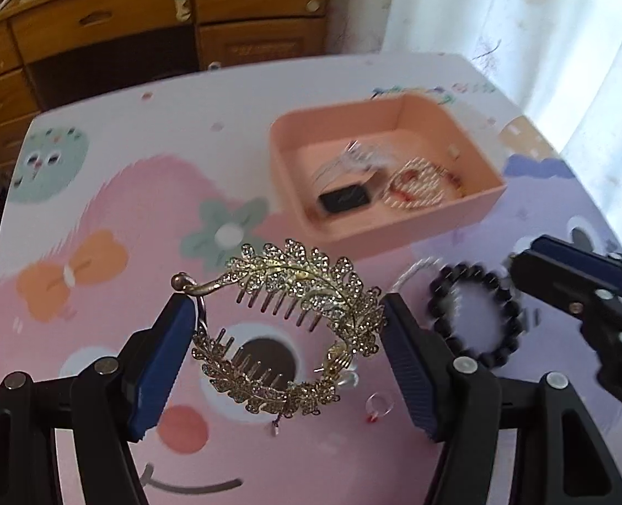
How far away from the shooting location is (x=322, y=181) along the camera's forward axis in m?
0.29

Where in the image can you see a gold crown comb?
(291,327)

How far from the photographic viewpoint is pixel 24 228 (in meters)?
0.24

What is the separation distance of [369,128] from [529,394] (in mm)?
300

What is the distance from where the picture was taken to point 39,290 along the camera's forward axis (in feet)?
0.70

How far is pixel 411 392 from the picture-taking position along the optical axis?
0.292 ft

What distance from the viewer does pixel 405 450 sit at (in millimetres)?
195

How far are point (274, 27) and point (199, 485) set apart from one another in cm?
90.9

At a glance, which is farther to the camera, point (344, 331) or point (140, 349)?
point (344, 331)

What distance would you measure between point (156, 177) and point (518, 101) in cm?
50.0

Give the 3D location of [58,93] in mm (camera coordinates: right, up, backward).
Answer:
(-713, 424, -681)

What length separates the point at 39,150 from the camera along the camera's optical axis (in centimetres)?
28.3

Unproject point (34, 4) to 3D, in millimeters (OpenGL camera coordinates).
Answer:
(-652, 557, -425)

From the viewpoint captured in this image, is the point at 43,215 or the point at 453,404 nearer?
the point at 453,404

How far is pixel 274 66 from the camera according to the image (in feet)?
1.26

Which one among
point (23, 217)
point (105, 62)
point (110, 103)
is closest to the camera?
point (23, 217)

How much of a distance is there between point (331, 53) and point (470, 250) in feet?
2.54

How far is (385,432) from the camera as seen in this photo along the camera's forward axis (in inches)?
7.91
